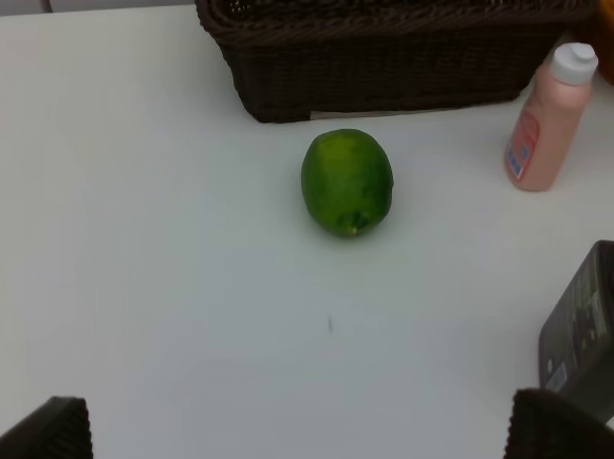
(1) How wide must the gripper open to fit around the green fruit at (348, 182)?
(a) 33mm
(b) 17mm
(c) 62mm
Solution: c
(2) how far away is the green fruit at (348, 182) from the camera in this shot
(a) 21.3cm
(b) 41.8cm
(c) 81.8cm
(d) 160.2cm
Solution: b
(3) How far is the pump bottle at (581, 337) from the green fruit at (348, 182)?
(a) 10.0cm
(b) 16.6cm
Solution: b
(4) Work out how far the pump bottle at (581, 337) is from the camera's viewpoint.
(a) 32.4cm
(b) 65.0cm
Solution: a
